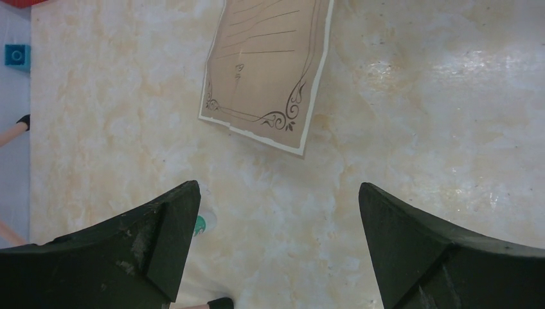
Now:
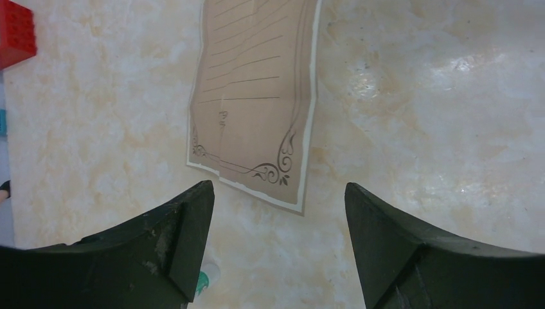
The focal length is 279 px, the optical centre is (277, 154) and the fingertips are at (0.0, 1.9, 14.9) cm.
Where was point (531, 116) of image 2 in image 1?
[530, 107]
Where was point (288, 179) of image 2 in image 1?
[293, 126]
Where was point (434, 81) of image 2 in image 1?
[444, 63]
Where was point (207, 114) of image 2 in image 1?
[224, 69]
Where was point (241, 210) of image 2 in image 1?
[243, 165]
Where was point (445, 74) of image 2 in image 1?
[456, 58]
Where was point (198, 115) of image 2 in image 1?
[214, 70]
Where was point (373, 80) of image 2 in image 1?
[385, 55]
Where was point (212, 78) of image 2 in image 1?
[232, 34]
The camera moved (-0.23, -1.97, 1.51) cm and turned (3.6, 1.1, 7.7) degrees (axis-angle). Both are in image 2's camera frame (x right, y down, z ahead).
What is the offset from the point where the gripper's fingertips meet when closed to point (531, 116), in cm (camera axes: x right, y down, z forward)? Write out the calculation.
In image 1: (530, 107)
Lens distortion: small
Without the rotation = (530, 107) rotated by (-3.6, -1.1, -7.7) degrees = (510, 93)
Disparity in y = 93 − 116 = -23 px
Pixels from centre = 93 − 154 = -61 px
Depth = (focal length × move down − pixels from centre × move ahead) / disparity = (279 × (-1.97) − (-61) × 1.51) / (-23) = (-549.63 − (-92.11)) / (-23) = -457.52 / (-23) = 19.9 cm
Right of the camera ≈ 18.4 cm
Down from the camera ≈ -2.8 cm
From the fingertips = (right, down, depth) − fingertips = (18.4, -2.8, 19.9) − (0.0, 1.9, 14.9) = (18.4, -4.7, 5.0) cm
If I closed now, would that point be between the fingertips? no
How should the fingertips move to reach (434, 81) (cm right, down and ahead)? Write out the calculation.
In image 1: (444, 63)
Lens distortion: small
Without the rotation = (444, 63) rotated by (-3.6, -1.1, -7.7) degrees = (421, 62)
Disparity in y = 62 − 81 = -19 px
Pixels from centre = 62 − 154 = -92 px
Depth = (focal length × move down − pixels from centre × move ahead) / disparity = (279 × (-1.97) − (-92) × 1.51) / (-19) = (-549.63 − (-138.92)) / (-19) = -410.71 / (-19) = 21.6 cm
Right of the camera ≈ 12.4 cm
Down from the camera ≈ -5.7 cm
From the fingertips = (right, down, depth) − fingertips = (12.4, -5.7, 21.6) − (0.0, 1.9, 14.9) = (12.4, -7.6, 6.7) cm
If I closed now, would that point be between the fingertips? no
